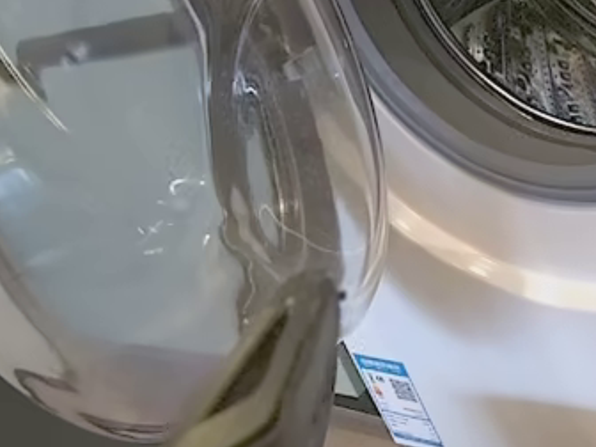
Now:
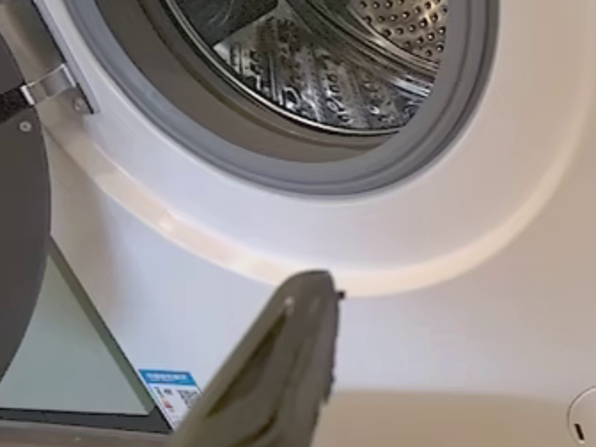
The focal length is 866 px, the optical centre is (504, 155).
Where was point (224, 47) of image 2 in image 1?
[459, 28]
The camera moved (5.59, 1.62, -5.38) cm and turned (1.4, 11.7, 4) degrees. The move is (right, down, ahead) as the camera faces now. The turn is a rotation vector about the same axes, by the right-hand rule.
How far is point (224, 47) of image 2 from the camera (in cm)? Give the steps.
In image 1: (459, 28)
Lens distortion: small
With the camera's turn undone = (459, 28) rotated by (-1.4, -11.7, -4) degrees = (269, 56)
Parallax in x = 269 - 224 = 45 px
Pixels from centre = 269 - 504 = -235 px
Depth = (focal length × move right - pixels from centre × move ahead) / parallax = (866 × 5.59 - (-235) × (-5.38)) / 45 = (4840.94 - 1264.3) / 45 = 3576.64 / 45 = 79.5 cm
